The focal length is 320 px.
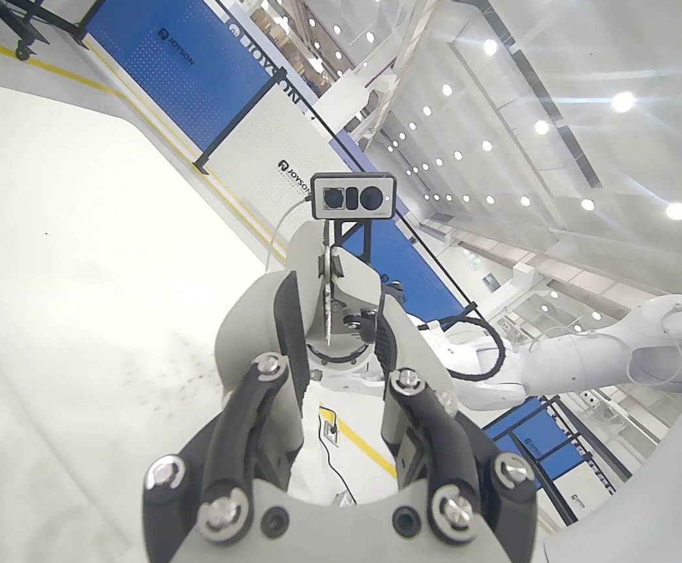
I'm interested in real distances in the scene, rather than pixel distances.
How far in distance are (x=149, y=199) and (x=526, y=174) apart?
7647 millimetres

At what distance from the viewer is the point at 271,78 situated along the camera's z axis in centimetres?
261.9

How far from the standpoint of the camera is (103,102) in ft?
7.209

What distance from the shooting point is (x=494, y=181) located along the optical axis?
23.696 feet

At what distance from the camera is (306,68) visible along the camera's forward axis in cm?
728.6

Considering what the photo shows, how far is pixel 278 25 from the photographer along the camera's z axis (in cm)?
681.0

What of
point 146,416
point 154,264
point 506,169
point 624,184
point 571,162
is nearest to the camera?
point 146,416

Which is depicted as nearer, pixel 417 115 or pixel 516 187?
pixel 516 187

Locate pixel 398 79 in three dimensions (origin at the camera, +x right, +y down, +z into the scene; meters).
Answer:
(1.286, -4.499, 7.150)

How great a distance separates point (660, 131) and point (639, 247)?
218.5 cm

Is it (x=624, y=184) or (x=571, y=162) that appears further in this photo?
(x=571, y=162)

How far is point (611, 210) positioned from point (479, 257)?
8.451 feet

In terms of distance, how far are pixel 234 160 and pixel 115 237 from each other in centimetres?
275.4

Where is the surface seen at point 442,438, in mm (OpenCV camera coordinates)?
(25, 38, 72)

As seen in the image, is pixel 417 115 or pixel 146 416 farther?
pixel 417 115

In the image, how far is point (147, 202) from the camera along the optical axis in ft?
1.540

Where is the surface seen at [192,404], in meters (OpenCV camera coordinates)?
(-0.142, 0.117, 0.290)

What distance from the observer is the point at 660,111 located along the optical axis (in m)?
3.897

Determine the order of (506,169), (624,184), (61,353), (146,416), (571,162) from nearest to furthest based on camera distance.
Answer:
(61,353) → (146,416) → (624,184) → (571,162) → (506,169)

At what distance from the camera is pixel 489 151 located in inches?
269.42

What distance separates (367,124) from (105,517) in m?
8.830

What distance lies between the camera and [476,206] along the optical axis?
7.950 metres

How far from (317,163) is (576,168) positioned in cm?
544.7
